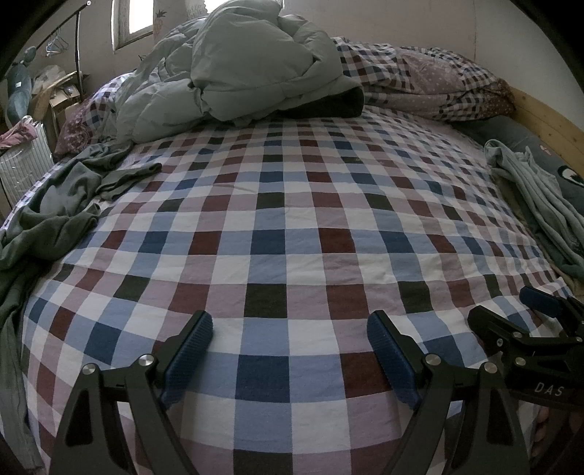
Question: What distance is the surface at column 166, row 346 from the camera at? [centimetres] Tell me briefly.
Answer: It's 7.8 centimetres away.

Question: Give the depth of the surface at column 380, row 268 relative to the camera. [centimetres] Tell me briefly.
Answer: Estimated at 14.9 centimetres.

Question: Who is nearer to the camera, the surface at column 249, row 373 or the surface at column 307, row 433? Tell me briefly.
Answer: That would be the surface at column 307, row 433.

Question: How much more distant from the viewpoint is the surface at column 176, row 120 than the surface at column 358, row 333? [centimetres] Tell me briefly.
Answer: Approximately 21.0 centimetres.

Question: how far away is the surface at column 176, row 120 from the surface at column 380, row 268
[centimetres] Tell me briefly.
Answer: Approximately 40.7 centimetres.

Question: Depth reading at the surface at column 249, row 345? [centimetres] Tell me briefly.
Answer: About 10.5 centimetres from the camera.

